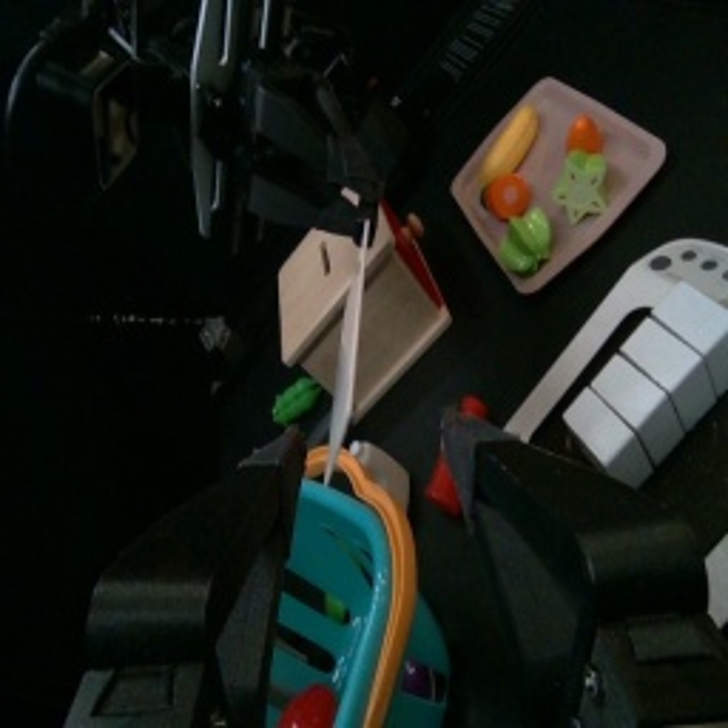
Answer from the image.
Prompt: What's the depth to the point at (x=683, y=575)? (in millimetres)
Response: Around 71 mm

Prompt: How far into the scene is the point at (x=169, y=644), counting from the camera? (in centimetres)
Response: Around 6.9 cm

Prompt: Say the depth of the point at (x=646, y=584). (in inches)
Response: Around 2.8 in

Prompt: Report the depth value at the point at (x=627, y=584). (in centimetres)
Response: Around 7.1 cm

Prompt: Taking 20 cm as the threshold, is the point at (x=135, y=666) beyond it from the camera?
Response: No

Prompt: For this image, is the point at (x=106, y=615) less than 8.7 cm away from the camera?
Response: Yes

